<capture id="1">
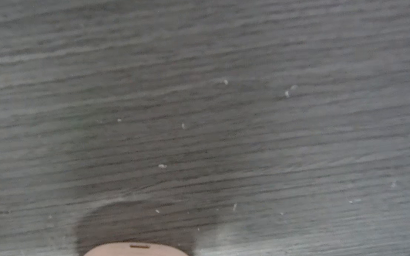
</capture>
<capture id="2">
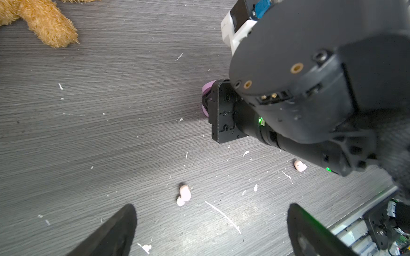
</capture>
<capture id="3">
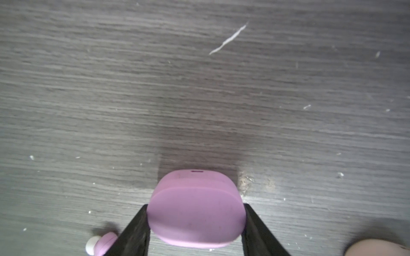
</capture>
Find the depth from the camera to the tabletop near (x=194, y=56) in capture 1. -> 9.4 cm.
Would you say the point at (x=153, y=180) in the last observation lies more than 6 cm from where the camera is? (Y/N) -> Y.
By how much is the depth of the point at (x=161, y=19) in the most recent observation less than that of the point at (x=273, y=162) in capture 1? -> 2.9 cm.
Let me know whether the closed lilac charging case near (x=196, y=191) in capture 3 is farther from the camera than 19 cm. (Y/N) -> N.
